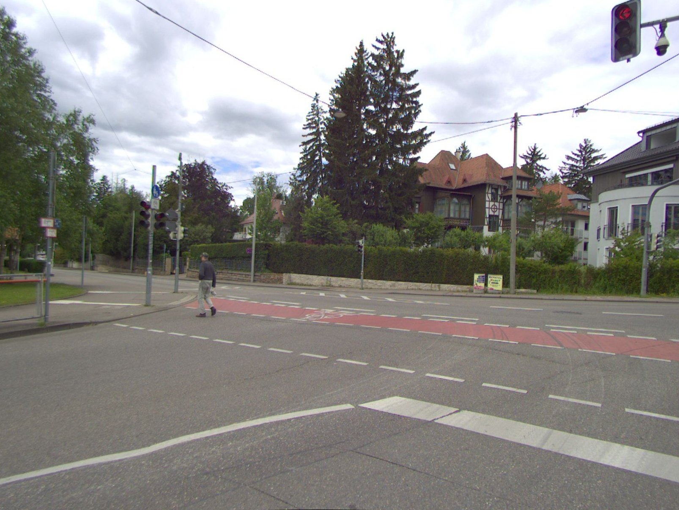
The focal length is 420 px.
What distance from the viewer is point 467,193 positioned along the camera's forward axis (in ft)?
175

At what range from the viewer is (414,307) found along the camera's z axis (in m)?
13.0

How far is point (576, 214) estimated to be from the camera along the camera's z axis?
2320 inches

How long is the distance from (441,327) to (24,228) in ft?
58.4

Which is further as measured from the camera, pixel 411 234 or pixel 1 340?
pixel 411 234

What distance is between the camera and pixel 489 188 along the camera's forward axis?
5415cm

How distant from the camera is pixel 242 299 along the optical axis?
567 inches

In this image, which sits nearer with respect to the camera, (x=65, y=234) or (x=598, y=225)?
(x=65, y=234)

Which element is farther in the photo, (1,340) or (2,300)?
(2,300)

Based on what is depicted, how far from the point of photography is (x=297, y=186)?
5953 cm

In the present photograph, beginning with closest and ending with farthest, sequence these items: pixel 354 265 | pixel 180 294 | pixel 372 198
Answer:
pixel 180 294
pixel 354 265
pixel 372 198

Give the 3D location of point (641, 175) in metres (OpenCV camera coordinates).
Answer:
(24.61, -6.21, 35.25)

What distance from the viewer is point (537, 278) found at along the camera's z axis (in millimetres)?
25349

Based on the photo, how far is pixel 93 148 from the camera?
21900 mm

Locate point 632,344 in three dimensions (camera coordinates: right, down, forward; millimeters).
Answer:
(5104, 1502, 7504)

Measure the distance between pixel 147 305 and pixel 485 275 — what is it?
19.2 m

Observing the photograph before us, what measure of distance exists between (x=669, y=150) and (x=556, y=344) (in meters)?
33.7

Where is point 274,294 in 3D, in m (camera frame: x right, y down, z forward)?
(-2.68, 1.56, 17.13)

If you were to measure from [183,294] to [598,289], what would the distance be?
22234mm

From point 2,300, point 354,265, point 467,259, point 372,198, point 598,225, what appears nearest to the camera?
point 2,300

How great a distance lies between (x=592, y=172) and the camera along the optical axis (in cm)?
4016

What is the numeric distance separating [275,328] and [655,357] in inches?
259

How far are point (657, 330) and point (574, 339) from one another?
9.47ft
